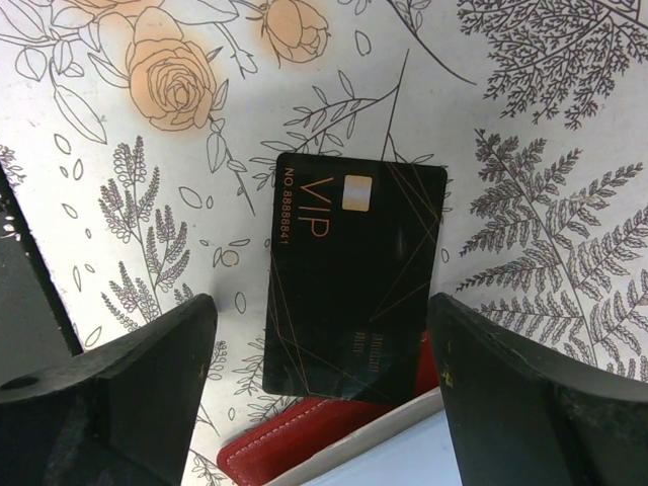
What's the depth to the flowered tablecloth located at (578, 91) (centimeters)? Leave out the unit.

13.1

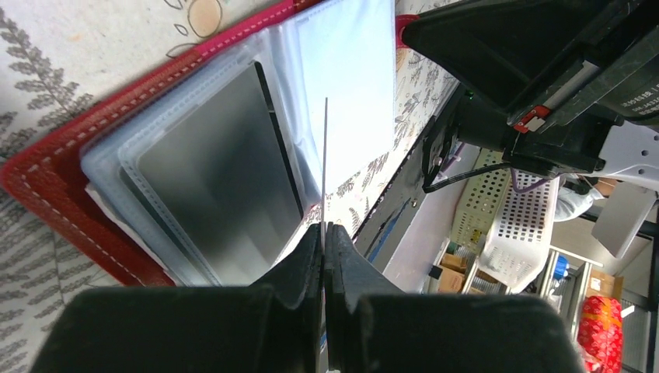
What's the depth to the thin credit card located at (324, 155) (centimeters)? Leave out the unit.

15.5

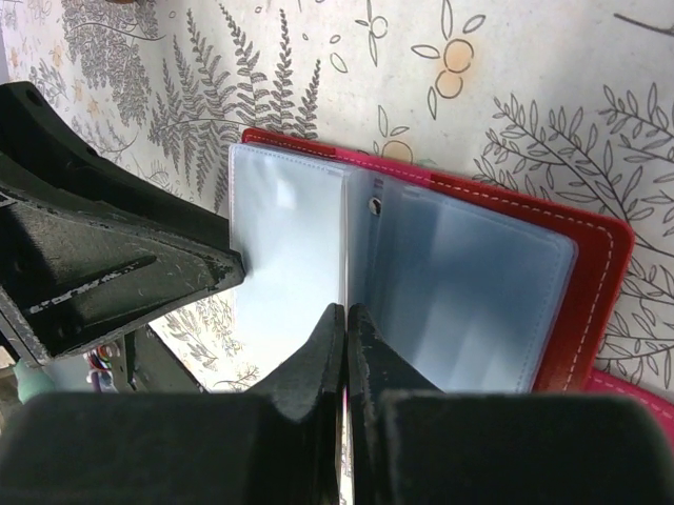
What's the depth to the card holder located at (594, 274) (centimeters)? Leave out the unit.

11.4

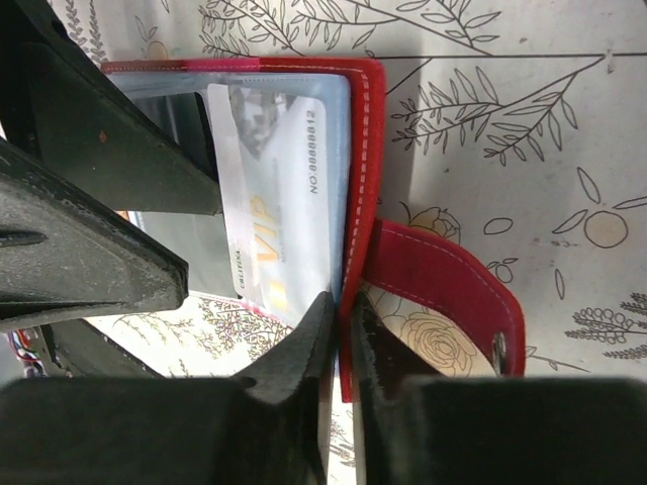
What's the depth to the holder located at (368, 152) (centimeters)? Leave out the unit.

12.1

